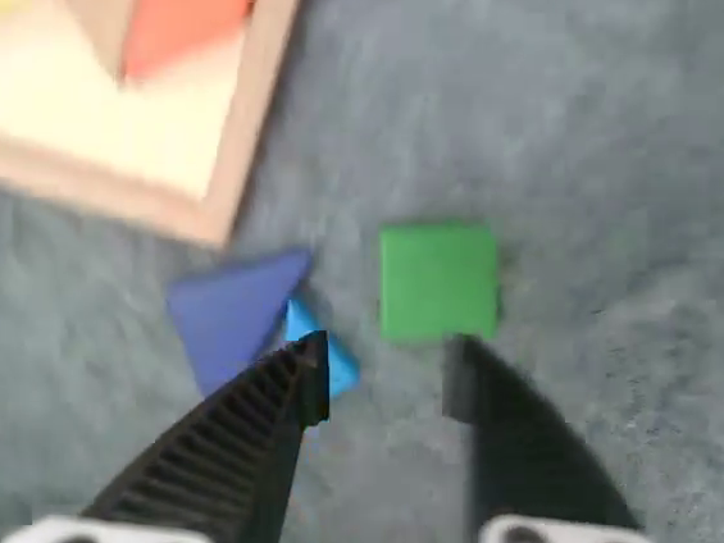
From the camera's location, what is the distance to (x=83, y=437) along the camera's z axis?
202mm

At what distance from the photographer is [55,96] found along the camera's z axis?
0.16 metres

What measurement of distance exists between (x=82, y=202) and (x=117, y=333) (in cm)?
4.7

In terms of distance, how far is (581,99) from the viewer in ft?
0.55

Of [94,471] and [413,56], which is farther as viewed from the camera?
[94,471]

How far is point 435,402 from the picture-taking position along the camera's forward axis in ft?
0.66

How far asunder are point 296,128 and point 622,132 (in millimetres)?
96

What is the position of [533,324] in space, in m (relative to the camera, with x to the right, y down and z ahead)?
(0.056, 0.017, 0.192)

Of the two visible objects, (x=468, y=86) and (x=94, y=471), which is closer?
(x=468, y=86)

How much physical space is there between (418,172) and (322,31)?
4.8cm

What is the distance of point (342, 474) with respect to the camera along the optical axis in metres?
0.21

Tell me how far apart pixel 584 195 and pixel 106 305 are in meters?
0.15

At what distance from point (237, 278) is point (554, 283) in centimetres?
10.0

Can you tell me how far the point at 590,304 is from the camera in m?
0.19

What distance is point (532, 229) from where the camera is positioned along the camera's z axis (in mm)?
182

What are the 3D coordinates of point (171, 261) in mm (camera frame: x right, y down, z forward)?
(-59, -3, 180)

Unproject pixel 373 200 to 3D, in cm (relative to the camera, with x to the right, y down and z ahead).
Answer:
(0.4, -2.2, 17.7)

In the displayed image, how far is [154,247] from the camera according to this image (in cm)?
17.9

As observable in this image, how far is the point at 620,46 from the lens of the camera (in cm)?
16.4

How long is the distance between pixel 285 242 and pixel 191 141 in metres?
0.04

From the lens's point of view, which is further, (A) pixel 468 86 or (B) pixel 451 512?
(B) pixel 451 512
